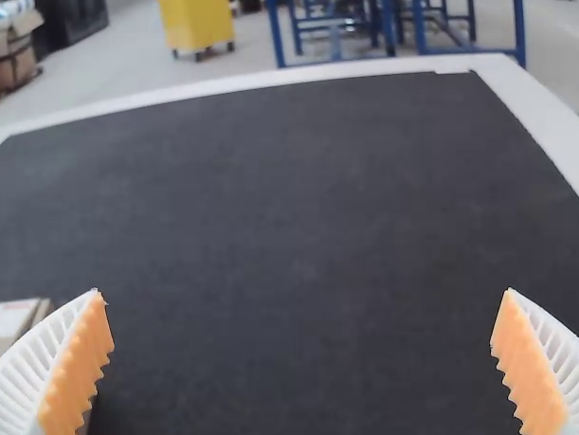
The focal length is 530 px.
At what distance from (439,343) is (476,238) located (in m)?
0.136

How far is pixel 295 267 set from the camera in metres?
0.449

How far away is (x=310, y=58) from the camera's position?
153.01 inches

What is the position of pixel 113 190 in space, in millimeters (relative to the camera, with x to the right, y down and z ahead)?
(-231, -35, 652)

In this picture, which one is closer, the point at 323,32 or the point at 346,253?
the point at 346,253

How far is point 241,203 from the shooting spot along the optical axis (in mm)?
564

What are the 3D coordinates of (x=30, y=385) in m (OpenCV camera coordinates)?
(-0.056, 0.036, 0.094)

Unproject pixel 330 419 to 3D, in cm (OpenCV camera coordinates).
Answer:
(2.5, 12.5, 30.3)

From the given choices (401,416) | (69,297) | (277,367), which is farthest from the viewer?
(69,297)

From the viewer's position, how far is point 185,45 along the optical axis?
4.450m

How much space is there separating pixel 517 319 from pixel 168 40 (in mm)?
5006

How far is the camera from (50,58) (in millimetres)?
6199

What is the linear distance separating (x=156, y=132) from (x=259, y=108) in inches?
6.81

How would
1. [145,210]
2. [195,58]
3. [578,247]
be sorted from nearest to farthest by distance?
[578,247]
[145,210]
[195,58]

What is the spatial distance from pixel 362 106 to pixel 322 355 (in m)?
0.505

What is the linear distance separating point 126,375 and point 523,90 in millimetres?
742

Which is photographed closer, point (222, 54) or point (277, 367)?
point (277, 367)

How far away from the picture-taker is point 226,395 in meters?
0.333

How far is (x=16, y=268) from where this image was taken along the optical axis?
52.0cm

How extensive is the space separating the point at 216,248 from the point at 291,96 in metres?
0.450

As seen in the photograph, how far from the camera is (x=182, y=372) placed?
0.356m

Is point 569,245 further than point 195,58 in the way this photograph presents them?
No

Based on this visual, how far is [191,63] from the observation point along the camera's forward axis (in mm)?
4385
